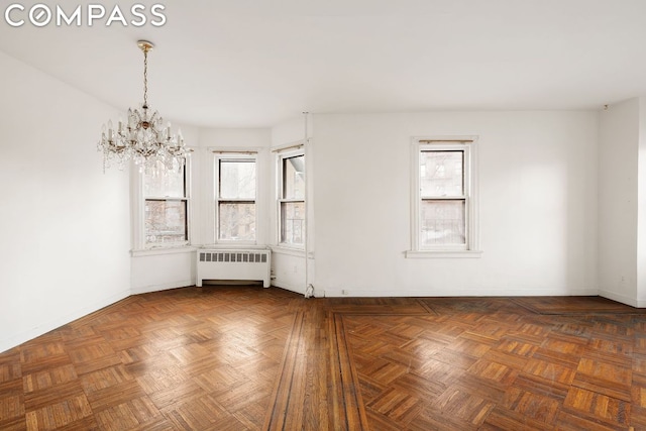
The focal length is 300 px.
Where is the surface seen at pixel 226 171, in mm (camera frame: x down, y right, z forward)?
(-753, -1634, 5160)

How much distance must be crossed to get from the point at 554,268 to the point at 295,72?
14.4ft

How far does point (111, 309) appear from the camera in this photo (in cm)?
382

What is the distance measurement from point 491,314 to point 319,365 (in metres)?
2.34

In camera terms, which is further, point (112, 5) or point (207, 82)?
point (207, 82)

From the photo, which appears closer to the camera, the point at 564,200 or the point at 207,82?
the point at 207,82

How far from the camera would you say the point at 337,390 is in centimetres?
212

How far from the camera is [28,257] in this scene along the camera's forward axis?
2.93 meters

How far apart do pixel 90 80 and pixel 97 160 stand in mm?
994

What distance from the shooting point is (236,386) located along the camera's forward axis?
7.09 ft

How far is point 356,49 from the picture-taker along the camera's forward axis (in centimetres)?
262

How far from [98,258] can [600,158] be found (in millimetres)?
6866

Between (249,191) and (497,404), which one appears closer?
(497,404)

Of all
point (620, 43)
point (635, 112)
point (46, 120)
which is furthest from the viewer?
point (635, 112)

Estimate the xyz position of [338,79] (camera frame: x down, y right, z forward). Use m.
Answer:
(-1.43, 0.16, 3.19)

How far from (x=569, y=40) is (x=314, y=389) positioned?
3.39m

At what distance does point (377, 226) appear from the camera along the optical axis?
4.33m

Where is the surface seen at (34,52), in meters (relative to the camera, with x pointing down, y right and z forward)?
(-1.42, -2.52, 2.66)

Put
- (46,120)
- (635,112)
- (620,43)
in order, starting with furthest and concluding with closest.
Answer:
(635,112)
(46,120)
(620,43)

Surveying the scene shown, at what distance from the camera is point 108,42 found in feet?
8.21

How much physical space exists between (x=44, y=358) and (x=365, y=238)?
3.55 meters

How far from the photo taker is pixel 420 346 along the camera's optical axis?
2777 millimetres

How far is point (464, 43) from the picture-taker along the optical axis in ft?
8.32
